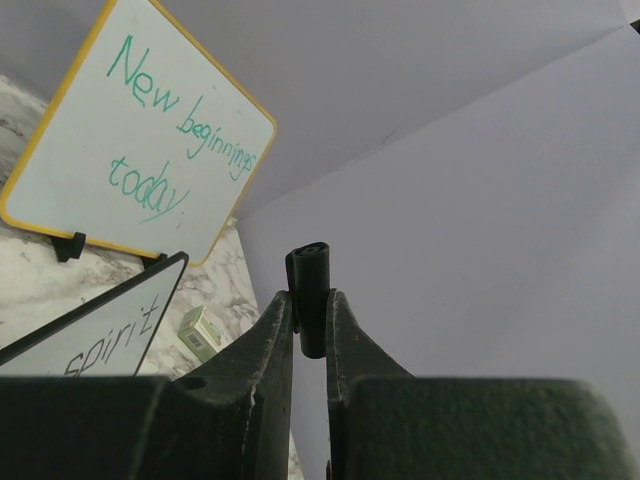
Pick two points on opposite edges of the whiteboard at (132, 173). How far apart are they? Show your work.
True size ≈ 27.5 cm
Opposite edges: (93, 243), (202, 49)
Apparent size = √((202 − 93)² + (243 − 49)²) = 223 px
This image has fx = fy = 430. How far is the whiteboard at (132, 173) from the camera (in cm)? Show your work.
Depth = focal length × true size / apparent size = 430 × 27.5 / 223 = 53.0 cm
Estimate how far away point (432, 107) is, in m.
0.91
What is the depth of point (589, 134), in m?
0.83
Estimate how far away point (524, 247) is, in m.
0.82
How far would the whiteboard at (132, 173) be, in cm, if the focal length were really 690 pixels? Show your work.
Depth = focal length × true size / apparent size = 690 × 27.5 / 223 = 85.1 cm
